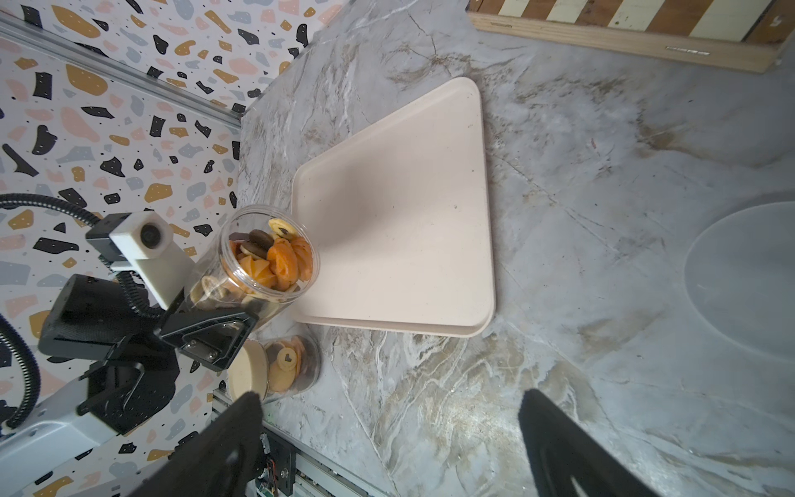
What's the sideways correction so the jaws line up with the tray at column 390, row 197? 4 millimetres to the left
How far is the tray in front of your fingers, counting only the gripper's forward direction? 300 millimetres
